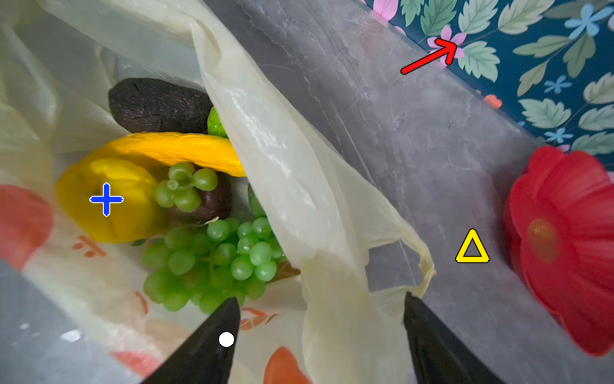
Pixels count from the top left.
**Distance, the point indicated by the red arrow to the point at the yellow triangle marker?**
30.7 centimetres

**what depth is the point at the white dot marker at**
8.2 centimetres

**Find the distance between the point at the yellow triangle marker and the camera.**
30.3 centimetres

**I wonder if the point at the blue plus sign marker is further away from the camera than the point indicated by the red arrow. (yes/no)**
No

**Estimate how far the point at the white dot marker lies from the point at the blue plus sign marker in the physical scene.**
16.2 centimetres

